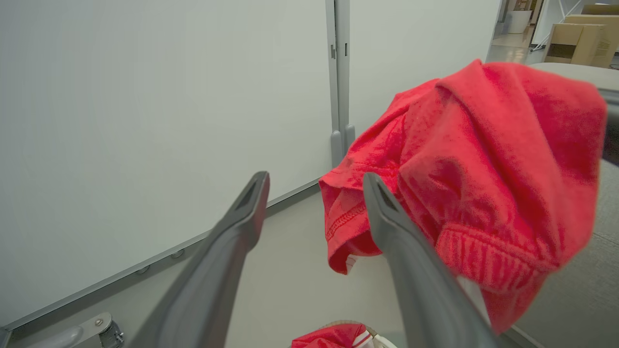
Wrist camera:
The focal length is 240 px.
Prompt: please estimate depth for the surface at (187, 74)
I need it in m.
Response: 0.482

Prompt: What's the depth of the surface at (198, 169) in this frame in m?
Response: 0.577

Prompt: Calculate the distance from the surface at (271, 89) to the surface at (542, 33). I need it in m.
Response: 3.738

Prompt: is the surface at (69, 212) closer than 0.9 m to the camera
Response: yep

Prompt: Where along the depth axis is the surface at (51, 121), counting from the camera in m?
Response: 0.387

Prompt: depth of the surface at (271, 89)
I need it in m.
Response: 0.602

Prompt: Find which of the surface at (82, 247) and the surface at (542, 33) lies farther from the camera.
Response: surface at (542, 33)

